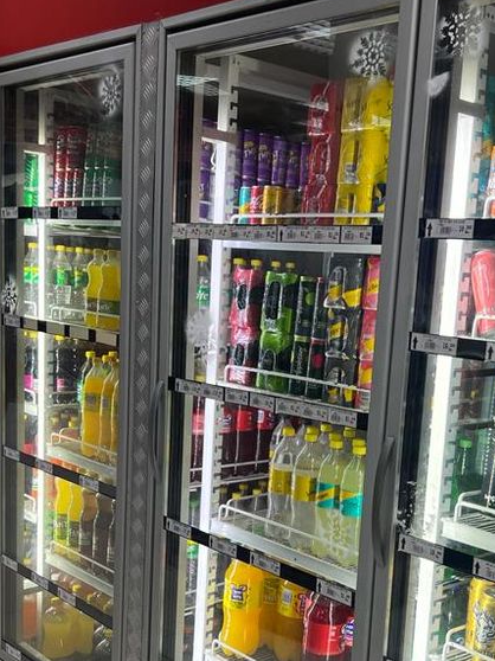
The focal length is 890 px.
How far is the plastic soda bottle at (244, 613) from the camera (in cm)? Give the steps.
Endpoints: (246, 563), (237, 653)
Physical size ≈ 27.7 cm
Size in pixels = √((246 - 237)² + (653 - 563)²) = 90 px
Distance from the camera = focal length · physical size / size in pixels = 890 · 27.7 / 90 = 273.9 cm
